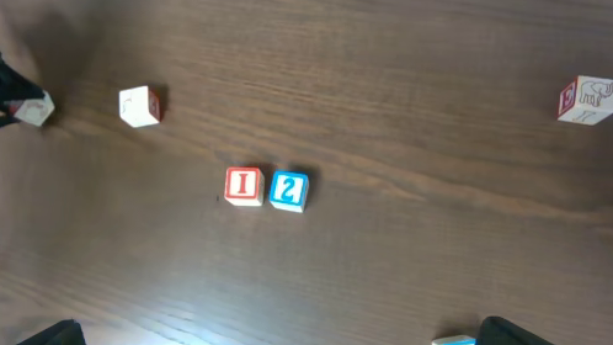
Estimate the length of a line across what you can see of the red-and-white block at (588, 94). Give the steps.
Real size ≈ 3.9 cm
Edge pixels: (585, 123), (591, 77)
Size in pixels = √((591 - 585)² + (123 - 77)²) = 46 px
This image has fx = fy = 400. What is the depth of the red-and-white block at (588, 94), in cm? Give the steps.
Distance = focal length × real size / size in pixels = 400 × 3.9 / 46 = 33.9 cm
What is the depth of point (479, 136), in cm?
37.1
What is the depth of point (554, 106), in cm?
36.6
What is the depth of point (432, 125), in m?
0.380
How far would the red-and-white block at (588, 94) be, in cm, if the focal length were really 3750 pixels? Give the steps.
Distance = focal length × real size / size in pixels = 3750 × 3.9 / 46 = 317.9 cm
